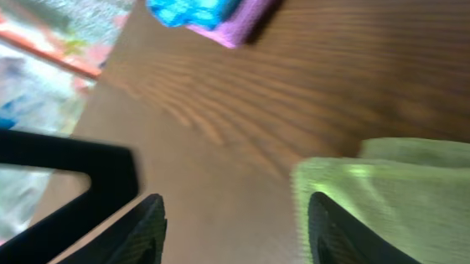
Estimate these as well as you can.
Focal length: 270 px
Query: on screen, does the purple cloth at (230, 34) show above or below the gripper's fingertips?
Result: above
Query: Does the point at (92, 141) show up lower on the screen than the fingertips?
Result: no
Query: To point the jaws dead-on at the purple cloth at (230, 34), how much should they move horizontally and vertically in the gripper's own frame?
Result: left 3 millimeters, then up 33 millimeters
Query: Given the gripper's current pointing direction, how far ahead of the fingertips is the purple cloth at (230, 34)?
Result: approx. 190 millimeters
